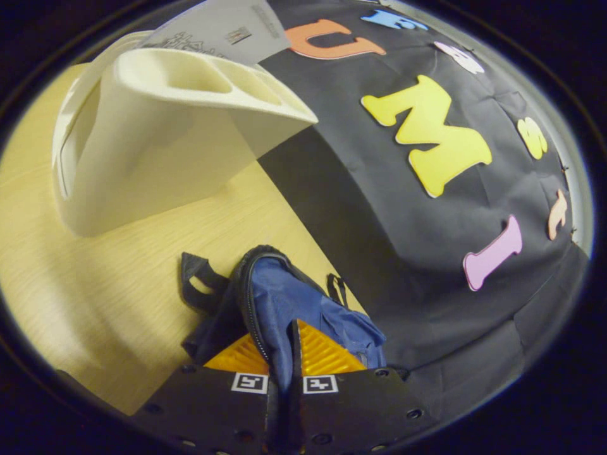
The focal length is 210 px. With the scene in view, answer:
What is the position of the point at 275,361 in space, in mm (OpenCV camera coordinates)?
(-13, 78, 82)

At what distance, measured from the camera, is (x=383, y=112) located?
431mm

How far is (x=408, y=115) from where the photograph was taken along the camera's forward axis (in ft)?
1.37

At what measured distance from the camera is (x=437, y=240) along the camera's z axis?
47.5 centimetres

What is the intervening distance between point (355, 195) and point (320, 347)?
448 millimetres

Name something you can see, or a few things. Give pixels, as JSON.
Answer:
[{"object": "blue schoolbag", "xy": [288, 303]}, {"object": "bookshelf", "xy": [136, 145]}]

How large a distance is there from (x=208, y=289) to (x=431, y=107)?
0.69m

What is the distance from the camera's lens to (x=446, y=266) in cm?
48.0

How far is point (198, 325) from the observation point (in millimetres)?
146

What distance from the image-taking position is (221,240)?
0.830 ft

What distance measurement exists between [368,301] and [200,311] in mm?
570

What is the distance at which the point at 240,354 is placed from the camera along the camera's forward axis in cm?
8.6

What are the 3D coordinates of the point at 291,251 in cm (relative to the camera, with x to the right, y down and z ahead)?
(-2.3, 5.6, 40.7)

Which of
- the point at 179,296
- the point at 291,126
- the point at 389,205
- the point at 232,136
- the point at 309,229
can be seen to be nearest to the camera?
the point at 232,136

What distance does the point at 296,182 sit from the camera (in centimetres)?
52.1

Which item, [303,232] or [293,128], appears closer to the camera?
[293,128]

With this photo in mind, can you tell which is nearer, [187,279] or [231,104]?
[231,104]

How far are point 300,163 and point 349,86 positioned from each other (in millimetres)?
302
